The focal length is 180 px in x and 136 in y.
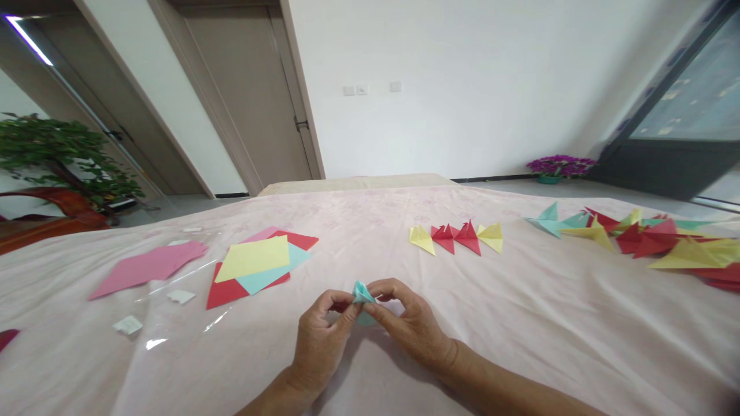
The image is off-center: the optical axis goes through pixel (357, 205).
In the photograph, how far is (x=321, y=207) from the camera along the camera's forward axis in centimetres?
71.4

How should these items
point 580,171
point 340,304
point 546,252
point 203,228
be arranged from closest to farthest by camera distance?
point 340,304, point 546,252, point 203,228, point 580,171

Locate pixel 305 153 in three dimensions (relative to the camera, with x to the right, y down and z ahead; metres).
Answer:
(-0.578, -0.764, 2.001)

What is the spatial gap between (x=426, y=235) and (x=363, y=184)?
562mm

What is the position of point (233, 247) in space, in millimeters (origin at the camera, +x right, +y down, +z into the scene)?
(-344, 155, 500)

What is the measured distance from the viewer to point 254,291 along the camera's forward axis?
1.180ft

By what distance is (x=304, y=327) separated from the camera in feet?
0.726

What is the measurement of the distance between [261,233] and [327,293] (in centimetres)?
41.3

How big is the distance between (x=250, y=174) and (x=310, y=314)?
212.5 centimetres

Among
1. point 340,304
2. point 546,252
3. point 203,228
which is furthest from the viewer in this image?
point 203,228

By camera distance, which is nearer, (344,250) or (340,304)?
(340,304)

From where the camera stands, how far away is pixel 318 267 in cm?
41.3

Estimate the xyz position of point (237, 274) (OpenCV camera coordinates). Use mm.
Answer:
(-269, 204, 403)

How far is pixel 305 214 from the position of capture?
664 mm

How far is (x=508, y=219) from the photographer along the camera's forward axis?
56.5cm

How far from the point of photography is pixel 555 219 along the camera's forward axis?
0.495 metres

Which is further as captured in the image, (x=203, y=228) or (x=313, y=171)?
(x=313, y=171)

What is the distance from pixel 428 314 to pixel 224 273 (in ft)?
1.419

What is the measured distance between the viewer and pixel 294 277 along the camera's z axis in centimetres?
38.9

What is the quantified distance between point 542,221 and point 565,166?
2159mm

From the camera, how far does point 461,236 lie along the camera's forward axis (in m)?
0.471

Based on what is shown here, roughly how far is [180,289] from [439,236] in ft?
1.977
